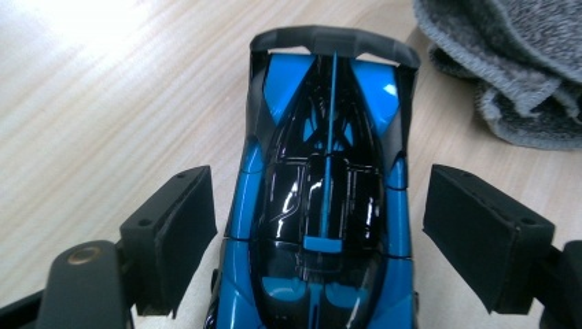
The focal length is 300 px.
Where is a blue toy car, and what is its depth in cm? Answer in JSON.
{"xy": [313, 272], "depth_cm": 9.5}
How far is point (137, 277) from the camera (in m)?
0.06
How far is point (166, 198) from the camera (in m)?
0.07
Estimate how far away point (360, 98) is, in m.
0.12
